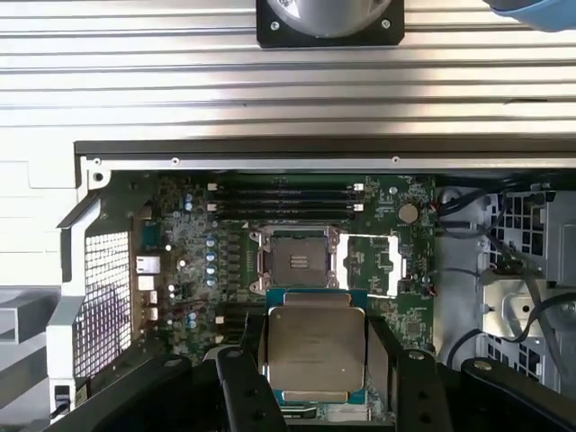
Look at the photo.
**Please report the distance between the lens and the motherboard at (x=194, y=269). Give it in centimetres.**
Approx. 37.6 cm

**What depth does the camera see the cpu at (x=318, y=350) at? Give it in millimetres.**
Approx. 157 mm

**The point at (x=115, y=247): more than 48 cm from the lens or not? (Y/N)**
N

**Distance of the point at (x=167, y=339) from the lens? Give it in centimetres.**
Approx. 38.1 cm

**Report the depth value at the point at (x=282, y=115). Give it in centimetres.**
Approx. 38.8 cm

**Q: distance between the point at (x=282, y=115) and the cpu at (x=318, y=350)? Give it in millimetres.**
Approx. 289 mm

